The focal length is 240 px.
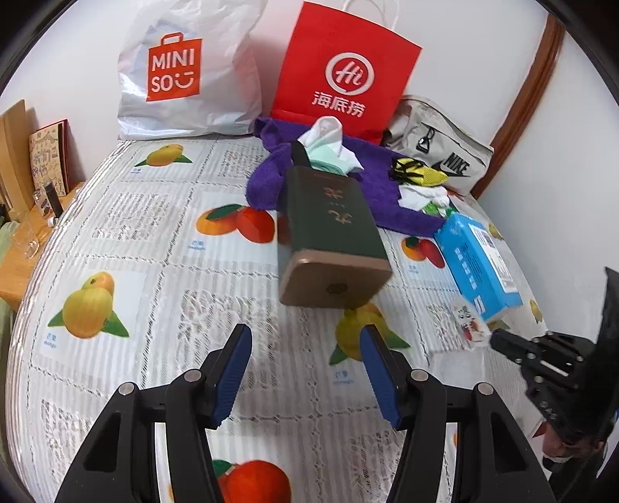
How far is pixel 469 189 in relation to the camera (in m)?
0.52

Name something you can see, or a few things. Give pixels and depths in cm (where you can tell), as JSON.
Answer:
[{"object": "red paper bag", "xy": [348, 65]}, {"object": "dark green box", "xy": [332, 236], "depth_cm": 17.0}, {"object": "white Miniso bag", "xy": [185, 73]}]

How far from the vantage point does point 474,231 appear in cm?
27.5

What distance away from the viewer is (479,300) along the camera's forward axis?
24.4 cm

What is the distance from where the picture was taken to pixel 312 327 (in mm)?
191

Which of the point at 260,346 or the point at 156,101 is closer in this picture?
the point at 260,346

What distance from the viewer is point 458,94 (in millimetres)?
415

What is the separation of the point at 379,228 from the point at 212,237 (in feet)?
0.68

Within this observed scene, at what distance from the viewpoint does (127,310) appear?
0.484ft

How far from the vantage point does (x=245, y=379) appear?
15.0cm

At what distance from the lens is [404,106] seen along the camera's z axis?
1.287 feet

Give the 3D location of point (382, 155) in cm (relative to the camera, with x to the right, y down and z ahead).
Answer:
(15.3, -22.5, 41.7)

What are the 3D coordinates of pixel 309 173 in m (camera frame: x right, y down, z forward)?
(0.004, -0.090, 0.213)

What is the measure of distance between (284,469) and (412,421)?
0.373 feet

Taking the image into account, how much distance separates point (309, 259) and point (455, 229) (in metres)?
0.25

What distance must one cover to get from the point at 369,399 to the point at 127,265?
0.771 feet

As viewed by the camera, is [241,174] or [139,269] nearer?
[139,269]

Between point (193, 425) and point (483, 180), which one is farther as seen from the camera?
point (483, 180)
